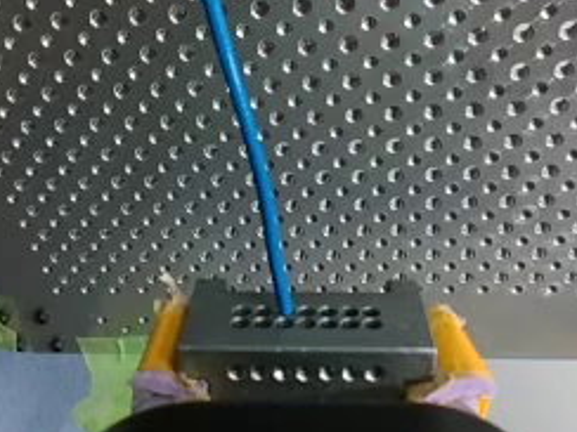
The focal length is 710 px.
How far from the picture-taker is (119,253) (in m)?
0.455

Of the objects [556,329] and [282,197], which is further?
[556,329]

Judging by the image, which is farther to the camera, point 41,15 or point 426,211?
point 426,211

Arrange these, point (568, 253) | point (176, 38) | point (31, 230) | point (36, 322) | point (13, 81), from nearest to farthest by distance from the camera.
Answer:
point (176, 38), point (13, 81), point (568, 253), point (31, 230), point (36, 322)

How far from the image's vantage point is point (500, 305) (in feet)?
1.458

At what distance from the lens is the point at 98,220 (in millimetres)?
438

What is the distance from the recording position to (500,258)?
16.49 inches

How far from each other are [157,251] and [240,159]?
0.096 m

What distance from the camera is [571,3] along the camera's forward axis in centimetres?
31.5

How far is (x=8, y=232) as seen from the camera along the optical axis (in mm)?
454

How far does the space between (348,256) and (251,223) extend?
62mm

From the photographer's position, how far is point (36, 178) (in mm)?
421

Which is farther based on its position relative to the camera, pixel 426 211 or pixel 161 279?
pixel 161 279

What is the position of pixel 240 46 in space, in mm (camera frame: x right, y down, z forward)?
(-24, -83, 348)

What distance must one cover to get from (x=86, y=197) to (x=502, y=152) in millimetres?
239

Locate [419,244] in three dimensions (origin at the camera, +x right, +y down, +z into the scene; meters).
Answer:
(0.078, 0.017, 0.419)

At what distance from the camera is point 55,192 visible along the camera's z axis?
0.426m

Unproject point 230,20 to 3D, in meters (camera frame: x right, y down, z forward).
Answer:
(-0.028, -0.093, 0.340)

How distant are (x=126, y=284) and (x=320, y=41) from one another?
22.2 centimetres

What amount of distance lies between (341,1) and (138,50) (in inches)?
4.12

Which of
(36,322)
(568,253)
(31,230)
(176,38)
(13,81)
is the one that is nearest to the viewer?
(176,38)

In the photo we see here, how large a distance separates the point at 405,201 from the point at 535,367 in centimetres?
17.3

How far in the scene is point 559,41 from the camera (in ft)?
1.074
